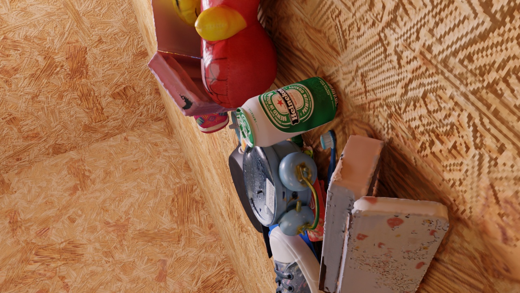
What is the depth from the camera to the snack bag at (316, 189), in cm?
51.4
